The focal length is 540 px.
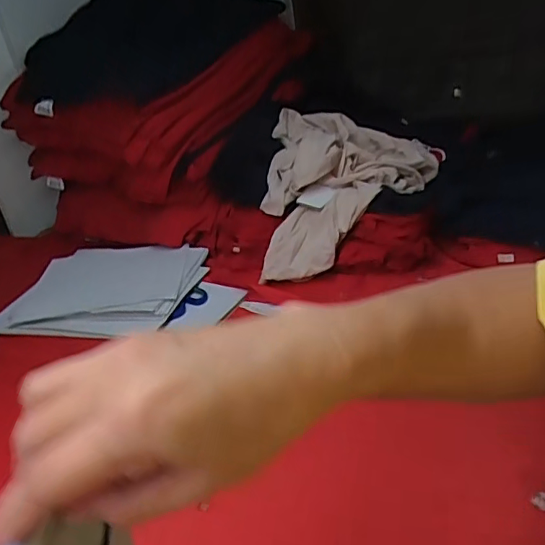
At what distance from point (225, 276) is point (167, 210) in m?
0.178

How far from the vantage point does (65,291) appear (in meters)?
0.985

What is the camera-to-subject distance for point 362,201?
2.697ft

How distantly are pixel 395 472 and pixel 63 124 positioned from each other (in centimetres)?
77.8

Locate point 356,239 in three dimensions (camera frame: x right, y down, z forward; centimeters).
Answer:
(12.7, -5.0, 82.0)

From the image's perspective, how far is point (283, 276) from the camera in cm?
83.4

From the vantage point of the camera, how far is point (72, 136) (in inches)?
37.10

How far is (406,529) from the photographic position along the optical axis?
0.476 m

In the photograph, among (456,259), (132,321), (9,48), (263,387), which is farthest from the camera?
(9,48)

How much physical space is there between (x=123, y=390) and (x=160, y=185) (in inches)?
31.14

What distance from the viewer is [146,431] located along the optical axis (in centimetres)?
18.2

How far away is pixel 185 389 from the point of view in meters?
0.191

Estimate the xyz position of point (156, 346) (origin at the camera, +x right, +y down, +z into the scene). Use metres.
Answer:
(-0.044, 0.028, 0.207)

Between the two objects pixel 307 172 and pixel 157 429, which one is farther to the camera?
pixel 307 172

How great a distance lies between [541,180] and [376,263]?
1.009ft

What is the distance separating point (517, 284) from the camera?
1.042 ft

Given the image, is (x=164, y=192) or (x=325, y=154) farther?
(x=164, y=192)

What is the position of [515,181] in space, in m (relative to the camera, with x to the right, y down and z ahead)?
(0.391, -0.146, 0.873)

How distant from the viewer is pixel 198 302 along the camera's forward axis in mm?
833

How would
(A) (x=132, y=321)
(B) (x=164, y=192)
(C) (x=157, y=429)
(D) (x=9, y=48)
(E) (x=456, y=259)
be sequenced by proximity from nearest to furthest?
(C) (x=157, y=429) → (A) (x=132, y=321) → (E) (x=456, y=259) → (B) (x=164, y=192) → (D) (x=9, y=48)

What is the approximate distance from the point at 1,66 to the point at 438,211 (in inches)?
36.37

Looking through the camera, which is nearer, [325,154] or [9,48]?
[325,154]

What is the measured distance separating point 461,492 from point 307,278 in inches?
15.82
